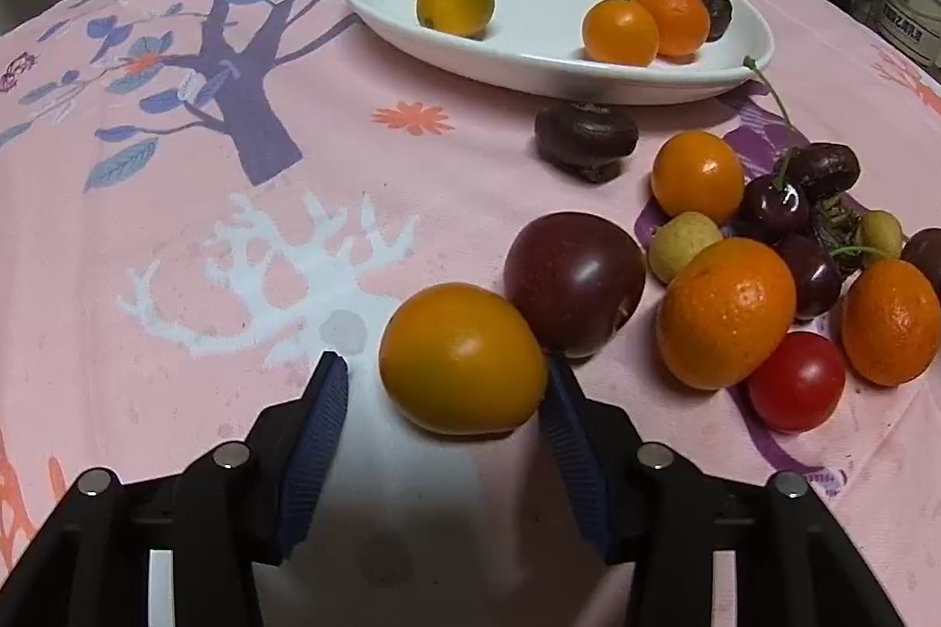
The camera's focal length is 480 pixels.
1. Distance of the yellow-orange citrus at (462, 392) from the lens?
Estimated at 10.0 centimeters.
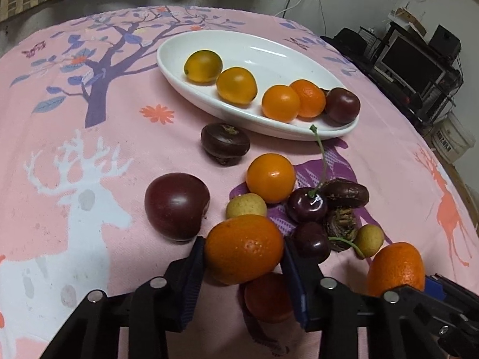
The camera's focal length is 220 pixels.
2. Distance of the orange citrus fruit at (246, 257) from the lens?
Estimated at 9.6 centimeters.
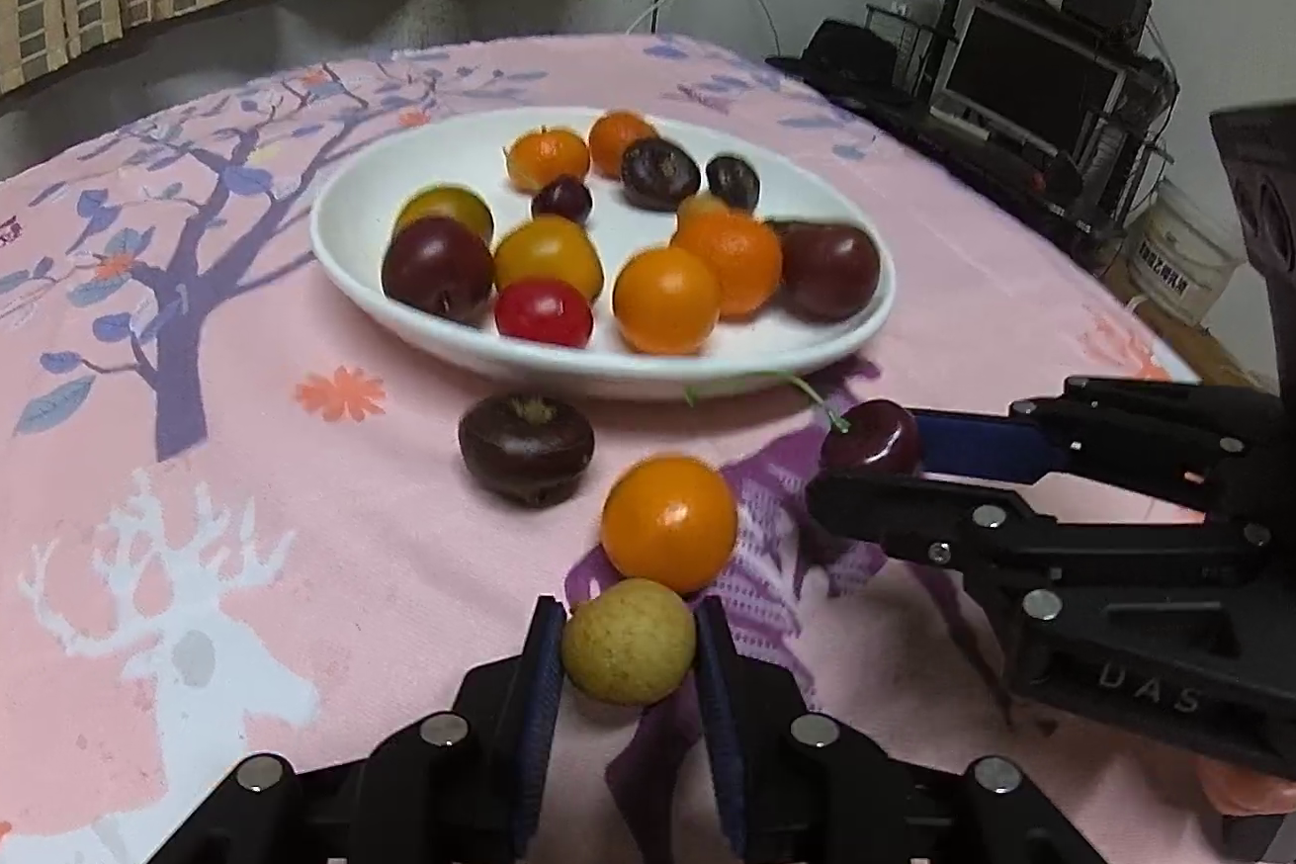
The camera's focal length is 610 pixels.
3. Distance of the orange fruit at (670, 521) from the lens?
Estimated at 14.4 centimeters.
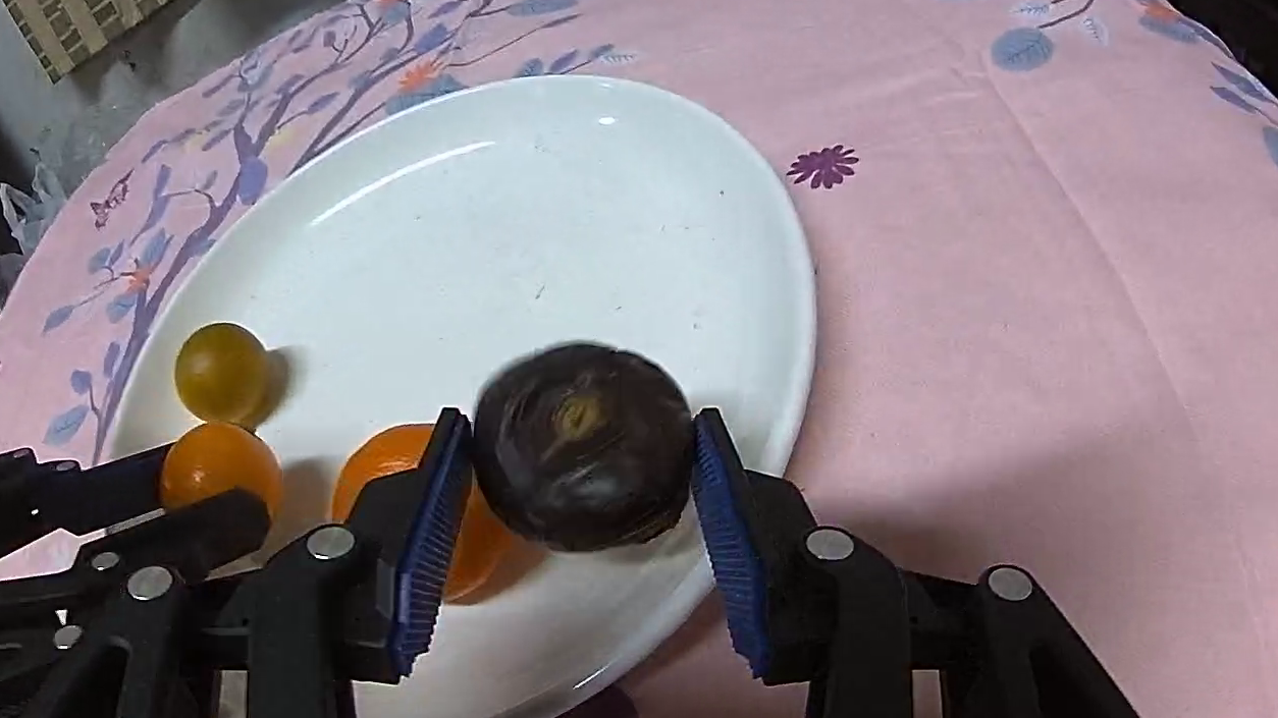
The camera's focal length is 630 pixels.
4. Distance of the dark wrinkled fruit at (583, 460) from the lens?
Estimated at 10.6 centimeters.
